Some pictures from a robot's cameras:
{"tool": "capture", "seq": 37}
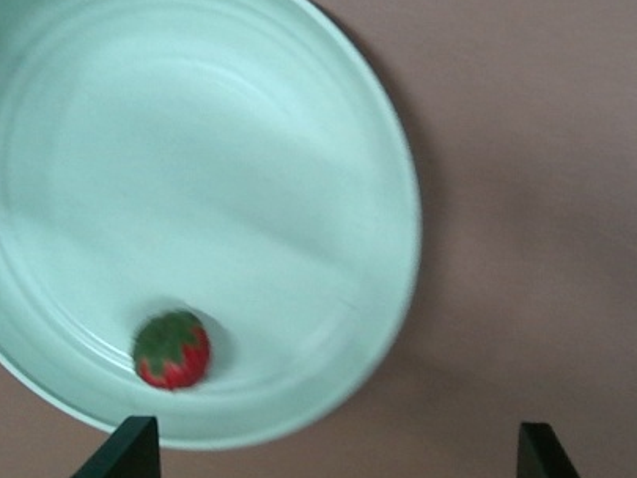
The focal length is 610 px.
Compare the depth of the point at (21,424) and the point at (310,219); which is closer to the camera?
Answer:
the point at (310,219)
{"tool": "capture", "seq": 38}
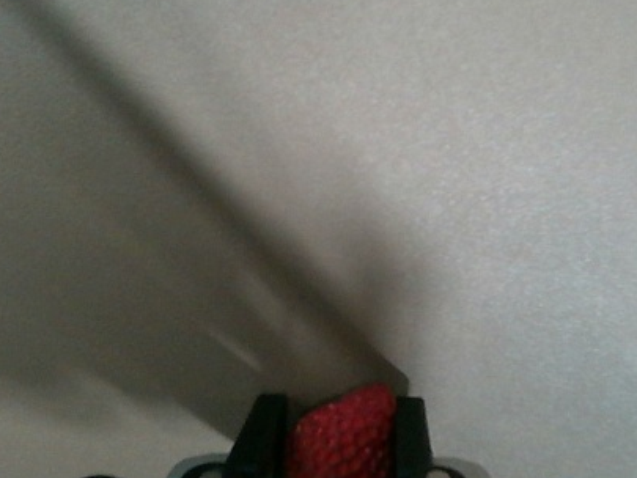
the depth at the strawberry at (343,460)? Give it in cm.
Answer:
about 13.7 cm
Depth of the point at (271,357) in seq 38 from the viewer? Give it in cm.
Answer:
about 14.8 cm
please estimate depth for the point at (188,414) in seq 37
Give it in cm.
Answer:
about 27.2 cm
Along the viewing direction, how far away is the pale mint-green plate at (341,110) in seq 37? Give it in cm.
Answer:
about 22.3 cm
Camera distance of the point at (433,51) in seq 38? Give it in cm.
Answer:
about 12.7 cm
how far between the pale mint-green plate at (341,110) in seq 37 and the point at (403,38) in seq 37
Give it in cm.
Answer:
about 3.5 cm
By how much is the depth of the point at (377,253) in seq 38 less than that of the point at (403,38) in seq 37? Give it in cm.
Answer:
8.0 cm
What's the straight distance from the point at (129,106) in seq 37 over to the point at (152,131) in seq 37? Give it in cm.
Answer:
about 1.3 cm
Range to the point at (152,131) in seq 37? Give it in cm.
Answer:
about 24.6 cm
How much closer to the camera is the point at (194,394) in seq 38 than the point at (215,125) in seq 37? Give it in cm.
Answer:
9.0 cm
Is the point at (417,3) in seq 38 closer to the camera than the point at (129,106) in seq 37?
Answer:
yep
